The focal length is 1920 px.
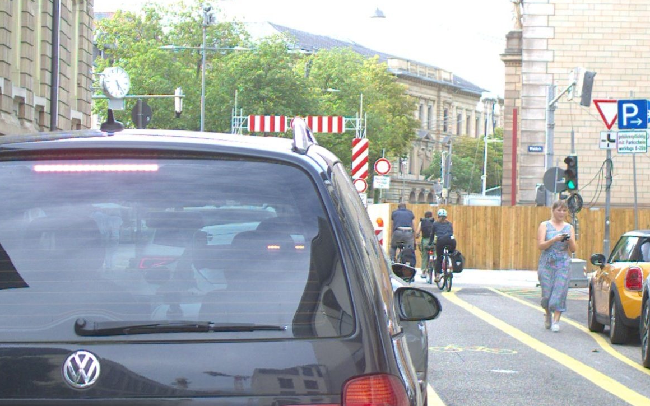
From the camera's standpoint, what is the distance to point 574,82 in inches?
2536

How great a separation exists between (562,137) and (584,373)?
45962 millimetres

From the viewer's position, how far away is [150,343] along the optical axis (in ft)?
23.2

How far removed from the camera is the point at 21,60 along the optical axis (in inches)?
1568

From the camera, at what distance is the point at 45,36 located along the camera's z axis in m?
43.2

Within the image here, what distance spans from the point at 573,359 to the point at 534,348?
1.64 metres

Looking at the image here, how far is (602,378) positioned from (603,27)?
47.1 metres

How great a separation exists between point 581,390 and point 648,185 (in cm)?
4791

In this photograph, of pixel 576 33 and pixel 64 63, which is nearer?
pixel 64 63

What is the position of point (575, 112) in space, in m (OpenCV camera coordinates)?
(8.38, -2.99, 64.43)

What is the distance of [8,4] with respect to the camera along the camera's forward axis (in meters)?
39.6

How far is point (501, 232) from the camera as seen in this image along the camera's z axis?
59.5 meters

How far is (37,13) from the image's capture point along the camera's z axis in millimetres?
42985

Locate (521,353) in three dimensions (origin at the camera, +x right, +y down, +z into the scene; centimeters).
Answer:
(218, 165, 2125)

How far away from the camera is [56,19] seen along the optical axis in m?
46.2

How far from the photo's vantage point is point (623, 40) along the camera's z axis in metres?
64.3

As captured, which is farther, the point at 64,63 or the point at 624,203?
the point at 624,203

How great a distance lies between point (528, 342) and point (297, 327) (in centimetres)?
1880

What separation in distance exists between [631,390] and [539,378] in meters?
1.21

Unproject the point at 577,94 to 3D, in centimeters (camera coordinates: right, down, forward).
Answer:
(846, -362, 6450)
